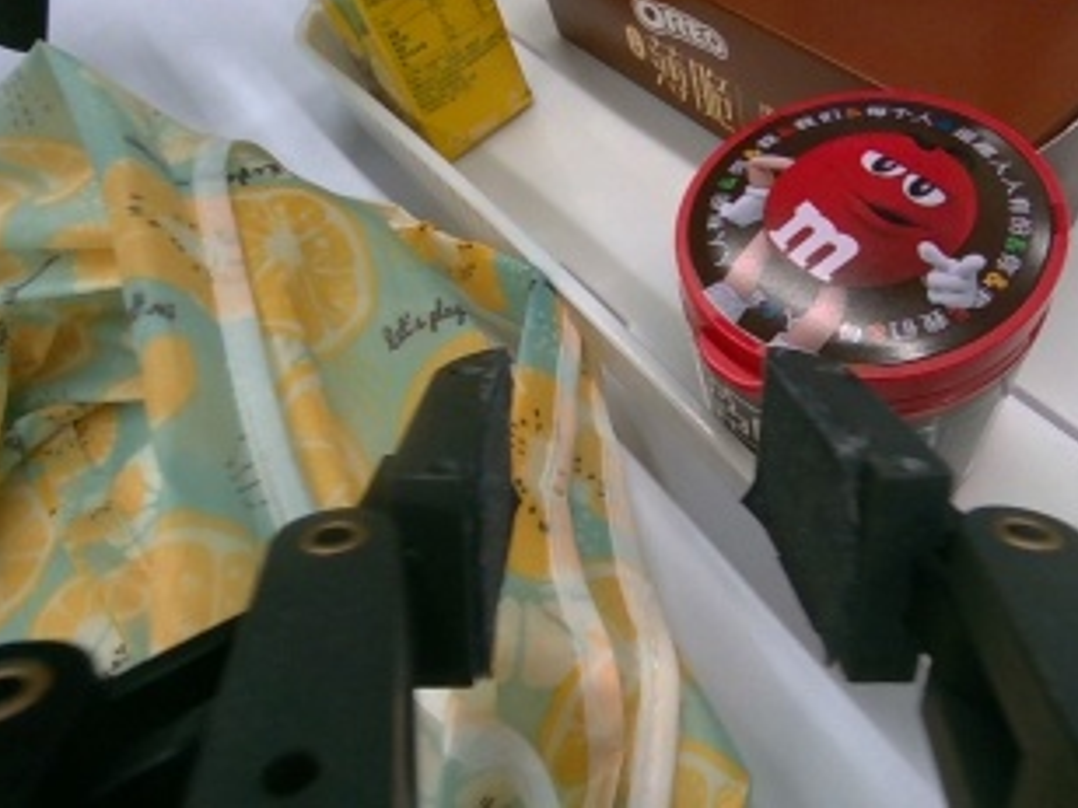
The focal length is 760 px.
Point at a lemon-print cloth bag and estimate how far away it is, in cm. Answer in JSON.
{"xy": [159, 327], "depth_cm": 12.7}
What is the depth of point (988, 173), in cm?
12.8
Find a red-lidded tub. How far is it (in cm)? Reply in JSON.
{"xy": [876, 218], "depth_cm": 12.7}
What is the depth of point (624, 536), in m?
0.167
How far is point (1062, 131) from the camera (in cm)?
15.5
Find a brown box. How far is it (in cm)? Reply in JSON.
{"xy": [736, 40], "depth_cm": 20.1}
